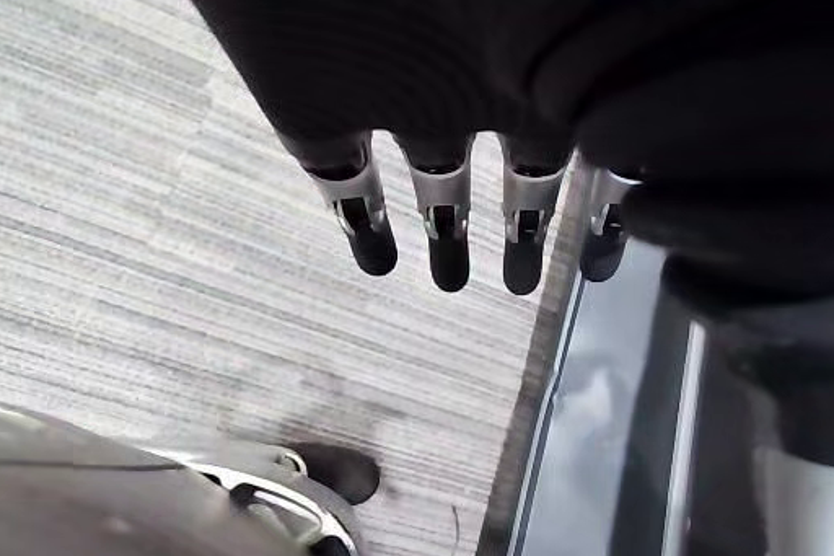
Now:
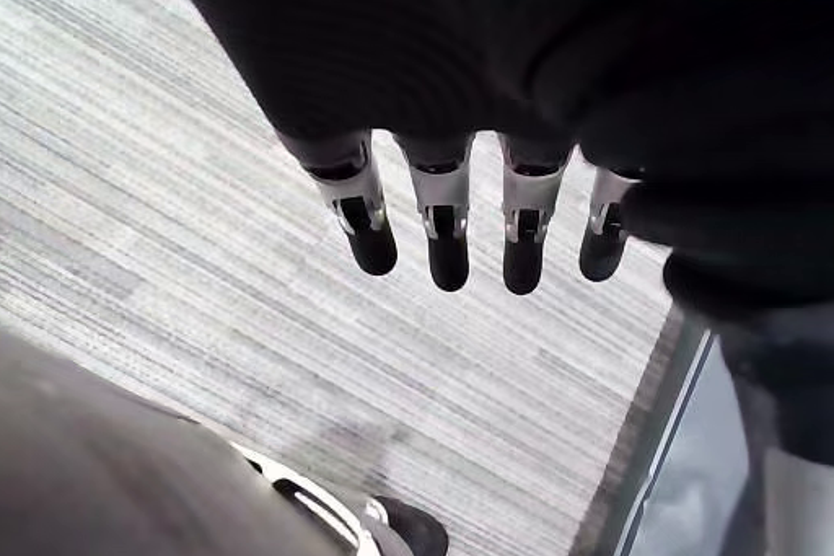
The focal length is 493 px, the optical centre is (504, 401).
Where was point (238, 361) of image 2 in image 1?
[113, 333]
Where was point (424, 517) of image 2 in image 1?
[349, 455]
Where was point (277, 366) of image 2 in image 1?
[158, 331]
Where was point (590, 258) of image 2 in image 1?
on the gripper
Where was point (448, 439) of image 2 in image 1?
[359, 374]
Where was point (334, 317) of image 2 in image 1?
[209, 269]
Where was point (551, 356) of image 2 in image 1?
hidden
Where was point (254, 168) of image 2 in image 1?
[80, 119]
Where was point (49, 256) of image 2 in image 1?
out of view
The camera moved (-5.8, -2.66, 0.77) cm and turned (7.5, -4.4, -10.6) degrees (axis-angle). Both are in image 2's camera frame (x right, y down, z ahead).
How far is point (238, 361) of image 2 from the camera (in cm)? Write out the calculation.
In image 1: (113, 333)
Lens distortion: small
Corrected for the turn = (113, 333) rotated by (-7.5, 4.4, 10.6) degrees = (189, 337)
Parallax in x = 189 - 238 = -49 px
Pixels from centre = 189 - 504 = -315 px
Depth = (focal length * move right - pixels from centre * move ahead) / parallax = (493 * (-5.8) - (-315) * 0.77) / (-49) = (-2859.4 - (-242.55)) / (-49) = -2616.85 / (-49) = 53.4 cm
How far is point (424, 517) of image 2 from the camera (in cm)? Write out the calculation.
In image 1: (349, 455)
Lens distortion: small
Corrected for the turn = (349, 455) rotated by (-7.5, 4.4, 10.6) degrees = (374, 493)
Parallax in x = 374 - 424 = -50 px
Pixels from centre = 374 - 504 = -130 px
Depth = (focal length * move right - pixels from centre * move ahead) / parallax = (493 * (-5.8) - (-130) * 0.77) / (-50) = (-2859.4 - (-100.1)) / (-50) = -2759.3 / (-50) = 55.2 cm
